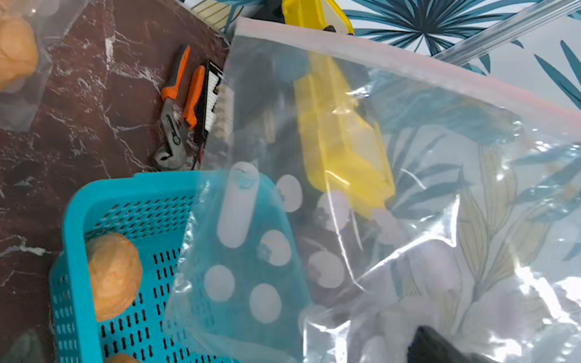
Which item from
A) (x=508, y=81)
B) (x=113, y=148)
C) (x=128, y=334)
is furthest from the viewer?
(x=508, y=81)

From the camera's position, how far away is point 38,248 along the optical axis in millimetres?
303

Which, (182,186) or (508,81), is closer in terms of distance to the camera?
(182,186)

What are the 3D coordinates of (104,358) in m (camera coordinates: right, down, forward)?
(-0.164, 0.144, 0.329)

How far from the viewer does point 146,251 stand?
395 mm

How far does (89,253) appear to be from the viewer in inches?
10.74

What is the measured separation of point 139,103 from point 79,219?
243 mm

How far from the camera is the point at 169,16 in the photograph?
21.45 inches

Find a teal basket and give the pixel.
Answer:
[72,320]

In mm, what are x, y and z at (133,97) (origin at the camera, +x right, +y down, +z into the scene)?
(-196, -97, 439)

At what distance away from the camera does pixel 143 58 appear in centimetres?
47.2

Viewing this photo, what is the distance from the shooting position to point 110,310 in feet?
0.921

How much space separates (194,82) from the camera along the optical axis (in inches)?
20.82

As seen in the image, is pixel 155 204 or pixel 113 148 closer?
pixel 155 204

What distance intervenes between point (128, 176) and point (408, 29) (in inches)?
26.19

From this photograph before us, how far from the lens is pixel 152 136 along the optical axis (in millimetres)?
448

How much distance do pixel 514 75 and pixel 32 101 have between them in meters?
0.881

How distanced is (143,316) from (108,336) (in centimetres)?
4.5
